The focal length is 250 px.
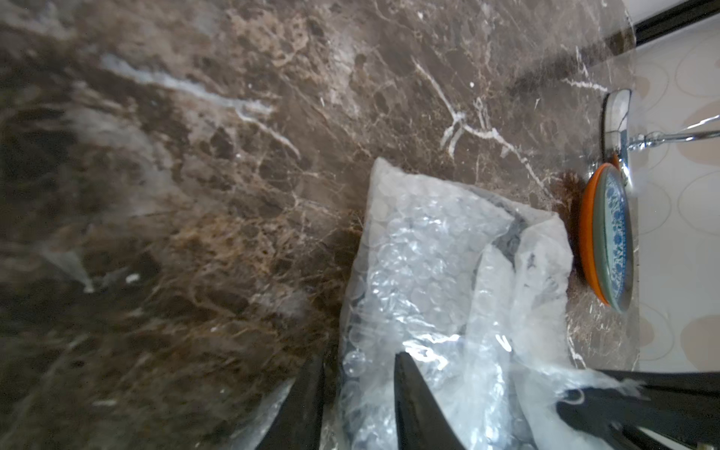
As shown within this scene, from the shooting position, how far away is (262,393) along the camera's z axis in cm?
9.3

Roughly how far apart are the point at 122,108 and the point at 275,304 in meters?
0.075

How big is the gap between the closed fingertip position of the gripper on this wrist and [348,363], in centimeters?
0.4

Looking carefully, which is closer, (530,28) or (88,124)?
(88,124)

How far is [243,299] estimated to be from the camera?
90mm

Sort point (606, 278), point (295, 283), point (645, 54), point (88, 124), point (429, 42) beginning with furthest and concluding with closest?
point (645, 54) > point (606, 278) > point (429, 42) > point (295, 283) > point (88, 124)

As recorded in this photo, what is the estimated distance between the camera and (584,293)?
28.7 cm

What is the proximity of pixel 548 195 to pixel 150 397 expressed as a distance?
0.302m

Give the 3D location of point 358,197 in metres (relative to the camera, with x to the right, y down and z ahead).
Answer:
(0.001, -0.012, 0.119)

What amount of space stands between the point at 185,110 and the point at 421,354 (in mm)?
123

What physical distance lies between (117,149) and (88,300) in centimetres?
4.0

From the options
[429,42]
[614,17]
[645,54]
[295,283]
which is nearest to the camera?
[295,283]

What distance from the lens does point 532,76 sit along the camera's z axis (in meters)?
0.223

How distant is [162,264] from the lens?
0.078 metres

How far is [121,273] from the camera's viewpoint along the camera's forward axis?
0.073 meters

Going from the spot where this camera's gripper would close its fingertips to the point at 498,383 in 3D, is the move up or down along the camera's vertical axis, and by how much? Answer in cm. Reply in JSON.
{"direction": "down", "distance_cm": 2.2}

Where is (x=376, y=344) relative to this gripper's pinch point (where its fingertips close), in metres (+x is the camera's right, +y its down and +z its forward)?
(0.008, -0.007, 0.004)

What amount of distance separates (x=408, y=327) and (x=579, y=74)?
14.41 inches

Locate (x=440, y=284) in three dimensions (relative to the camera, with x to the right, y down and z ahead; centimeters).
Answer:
(3.8, 2.5, 11.4)

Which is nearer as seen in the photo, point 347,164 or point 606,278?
point 347,164

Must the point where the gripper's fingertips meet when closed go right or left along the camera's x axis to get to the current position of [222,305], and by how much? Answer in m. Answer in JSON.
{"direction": "left", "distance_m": 0.046}

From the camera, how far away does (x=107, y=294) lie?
7.1 cm

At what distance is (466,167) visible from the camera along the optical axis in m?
0.166

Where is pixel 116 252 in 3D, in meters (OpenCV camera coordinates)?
(-0.069, 0.007, 0.072)

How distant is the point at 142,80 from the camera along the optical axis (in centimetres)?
7.6

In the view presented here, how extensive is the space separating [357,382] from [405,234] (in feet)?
0.191

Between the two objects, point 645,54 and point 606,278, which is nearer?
point 606,278
